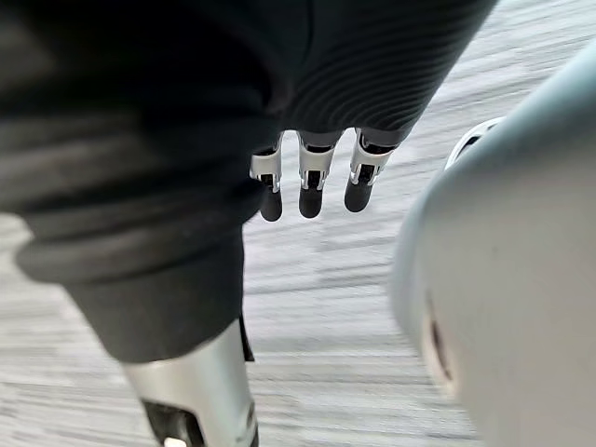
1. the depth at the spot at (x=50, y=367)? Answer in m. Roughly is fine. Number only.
0.89
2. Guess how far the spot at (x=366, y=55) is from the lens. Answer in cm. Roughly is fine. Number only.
6
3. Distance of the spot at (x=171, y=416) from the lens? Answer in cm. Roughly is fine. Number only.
7
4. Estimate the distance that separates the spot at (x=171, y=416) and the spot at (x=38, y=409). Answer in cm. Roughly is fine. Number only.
123
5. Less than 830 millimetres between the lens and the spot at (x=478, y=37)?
Yes
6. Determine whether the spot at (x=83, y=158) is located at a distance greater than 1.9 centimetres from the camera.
Yes
